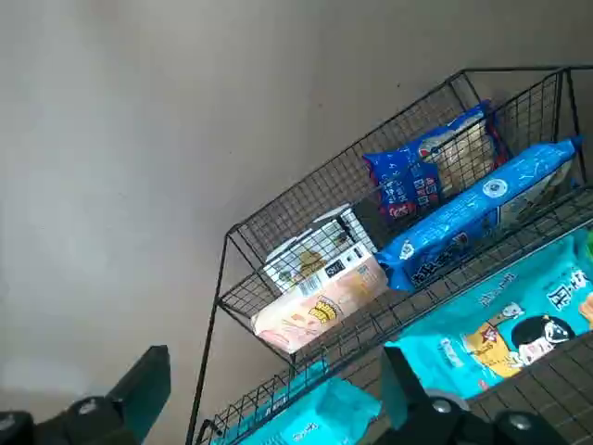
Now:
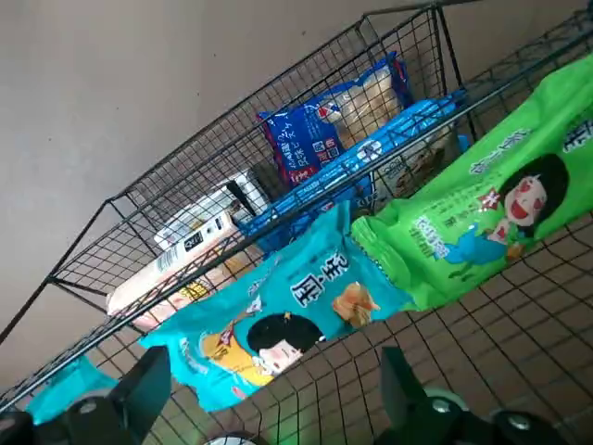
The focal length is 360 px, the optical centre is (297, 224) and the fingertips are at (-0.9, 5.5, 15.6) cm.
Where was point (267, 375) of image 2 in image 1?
[515, 368]
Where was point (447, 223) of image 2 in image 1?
out of view
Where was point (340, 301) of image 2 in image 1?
[584, 306]
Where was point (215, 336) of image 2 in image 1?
[476, 335]
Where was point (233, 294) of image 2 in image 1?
[466, 304]
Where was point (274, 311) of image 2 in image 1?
[534, 314]
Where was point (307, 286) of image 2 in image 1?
[560, 294]
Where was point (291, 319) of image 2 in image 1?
[549, 319]
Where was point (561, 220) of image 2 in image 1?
out of view
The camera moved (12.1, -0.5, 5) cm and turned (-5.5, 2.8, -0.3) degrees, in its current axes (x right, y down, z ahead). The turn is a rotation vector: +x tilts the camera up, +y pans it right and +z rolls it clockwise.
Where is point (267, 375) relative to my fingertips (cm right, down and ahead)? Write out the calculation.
Same point in image 1: (515, 368)
Lens distortion: small
Without the rotation = (515, 368) rotated by (5.5, -2.8, 0.3) degrees = (485, 327)
Disparity in x = 485 - 267 = 218 px
Pixels from centre = 485 - 297 = 188 px
Depth = (focal length * move right - pixels from centre * move ahead) / disparity = (360 * 12.1 - 188 * 5) / 218 = (4356 - 940) / 218 = 3416 / 218 = 15.7 cm
Right of the camera = (x - centre x) * depth / focal length = (267 - 297) * 15.7 / 360 = -1.3 cm
Down from the camera = (y - centre y) * depth / focal length = (375 - 224) * 15.7 / 360 = 6.6 cm
From the fingertips = (right, down, depth) - fingertips = (-1.3, 6.6, 15.7) - (-0.9, 5.5, 15.6) = (-0.4, 1.1, 0.1) cm
Between the fingers? maybe
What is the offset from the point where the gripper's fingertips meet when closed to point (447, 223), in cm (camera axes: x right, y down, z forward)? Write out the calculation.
Same point in image 1: out of view, so can't triangulate
Depth: about 14.3 cm
Right of the camera = (x - centre x) * depth / focal length = (447 - 297) * 14.3 / 360 = 6.0 cm
Down from the camera = (y - centre y) * depth / focal length = (223 - 224) * 14.3 / 360 = 0.0 cm
From the fingertips = (right, down, depth) - fingertips = (6.0, 0.0, 14.3) - (-0.9, 5.5, 15.6) = (6.9, -5.5, -1.3) cm
Between the fingers? no
